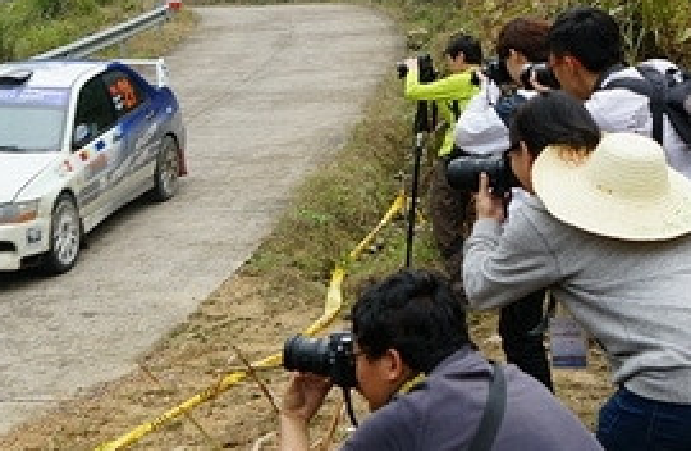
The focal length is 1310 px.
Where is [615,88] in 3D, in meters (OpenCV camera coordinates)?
(0.92, -0.47, 4.48)

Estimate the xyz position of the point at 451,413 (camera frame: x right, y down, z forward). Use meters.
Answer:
(0.25, 0.44, 3.08)

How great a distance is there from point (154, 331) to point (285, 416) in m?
5.02

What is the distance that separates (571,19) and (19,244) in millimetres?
5698

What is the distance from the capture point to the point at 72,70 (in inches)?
442

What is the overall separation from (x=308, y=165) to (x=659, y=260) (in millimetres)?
9272

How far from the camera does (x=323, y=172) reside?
12.1 meters

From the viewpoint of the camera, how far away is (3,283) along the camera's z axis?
9780 mm

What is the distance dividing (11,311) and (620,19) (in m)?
5.76

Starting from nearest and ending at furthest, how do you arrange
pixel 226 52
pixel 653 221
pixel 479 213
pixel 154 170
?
pixel 653 221, pixel 479 213, pixel 154 170, pixel 226 52

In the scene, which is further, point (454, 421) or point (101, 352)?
point (101, 352)

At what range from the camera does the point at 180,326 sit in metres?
8.58

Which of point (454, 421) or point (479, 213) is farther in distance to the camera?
point (479, 213)

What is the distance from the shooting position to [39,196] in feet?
31.5

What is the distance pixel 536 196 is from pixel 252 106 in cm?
1296

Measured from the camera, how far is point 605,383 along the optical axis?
270 inches

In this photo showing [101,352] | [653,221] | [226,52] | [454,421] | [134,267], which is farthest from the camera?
[226,52]

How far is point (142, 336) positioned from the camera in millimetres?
8422

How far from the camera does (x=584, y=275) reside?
3718 mm

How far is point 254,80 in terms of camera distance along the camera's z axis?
18578mm

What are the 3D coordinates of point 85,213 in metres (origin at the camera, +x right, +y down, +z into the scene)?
(-2.07, -0.09, 10.39)

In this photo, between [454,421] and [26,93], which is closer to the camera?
[454,421]

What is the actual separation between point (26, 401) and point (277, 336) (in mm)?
1625
